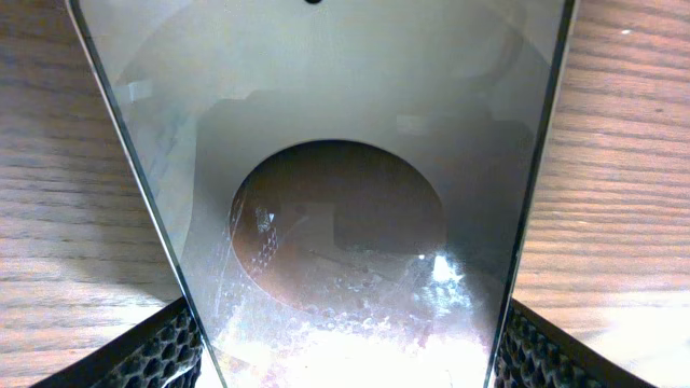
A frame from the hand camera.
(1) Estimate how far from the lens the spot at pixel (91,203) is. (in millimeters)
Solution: 75 millimeters
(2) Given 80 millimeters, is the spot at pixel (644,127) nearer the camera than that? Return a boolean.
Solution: false
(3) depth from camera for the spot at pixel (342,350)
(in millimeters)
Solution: 89 millimeters
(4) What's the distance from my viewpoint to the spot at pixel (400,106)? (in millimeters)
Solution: 65 millimeters
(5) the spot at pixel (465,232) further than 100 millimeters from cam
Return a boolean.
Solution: false
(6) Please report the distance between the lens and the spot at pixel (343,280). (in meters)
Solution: 0.081 meters
